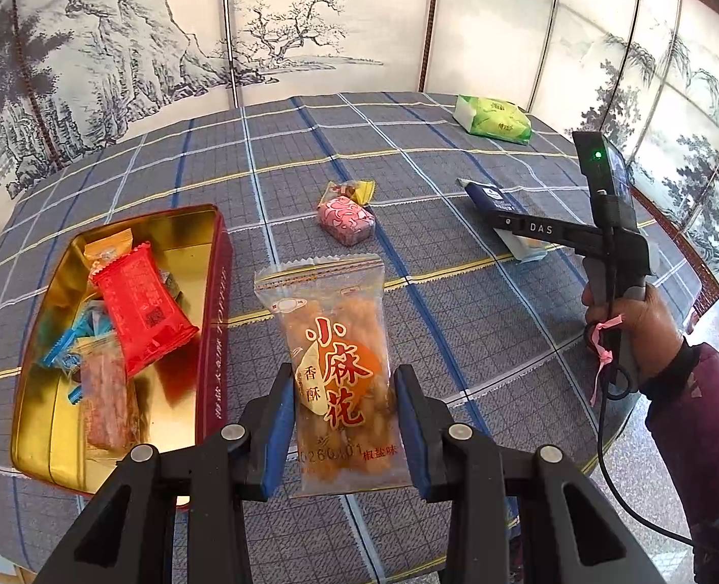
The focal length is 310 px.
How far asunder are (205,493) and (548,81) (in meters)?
1.317

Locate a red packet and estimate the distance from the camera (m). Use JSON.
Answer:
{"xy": [142, 314], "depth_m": 0.185}

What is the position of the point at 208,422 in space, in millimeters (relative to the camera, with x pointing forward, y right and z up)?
(149, -84, -73)

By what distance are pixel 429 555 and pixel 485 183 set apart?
0.421 m

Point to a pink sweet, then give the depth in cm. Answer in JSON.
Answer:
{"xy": [347, 220], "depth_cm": 27.9}

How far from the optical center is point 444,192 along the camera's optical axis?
36.2 cm

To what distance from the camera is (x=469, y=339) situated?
0.786 feet

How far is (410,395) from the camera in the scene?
99 millimetres

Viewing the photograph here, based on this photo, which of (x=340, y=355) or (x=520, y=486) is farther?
(x=340, y=355)

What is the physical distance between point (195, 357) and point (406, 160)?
0.354 metres

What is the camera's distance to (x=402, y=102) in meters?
0.568

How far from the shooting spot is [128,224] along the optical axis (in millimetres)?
230

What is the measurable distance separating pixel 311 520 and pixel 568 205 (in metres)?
0.500

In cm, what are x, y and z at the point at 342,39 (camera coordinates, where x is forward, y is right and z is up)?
(56.8, -3.4, 60.4)

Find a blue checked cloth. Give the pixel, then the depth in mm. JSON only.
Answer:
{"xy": [451, 329], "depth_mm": 244}

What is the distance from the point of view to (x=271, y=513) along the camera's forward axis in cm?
15.3

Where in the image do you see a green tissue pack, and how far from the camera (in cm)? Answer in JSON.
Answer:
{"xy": [495, 118], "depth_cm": 46.4}

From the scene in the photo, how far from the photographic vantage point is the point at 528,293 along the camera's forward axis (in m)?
0.275

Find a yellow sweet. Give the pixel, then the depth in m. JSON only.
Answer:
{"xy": [355, 190], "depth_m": 0.311}

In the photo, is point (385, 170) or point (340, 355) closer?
point (340, 355)

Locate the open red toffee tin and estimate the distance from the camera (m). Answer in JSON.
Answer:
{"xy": [213, 304], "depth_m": 0.197}

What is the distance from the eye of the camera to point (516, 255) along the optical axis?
0.290 m

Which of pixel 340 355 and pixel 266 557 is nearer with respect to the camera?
pixel 340 355
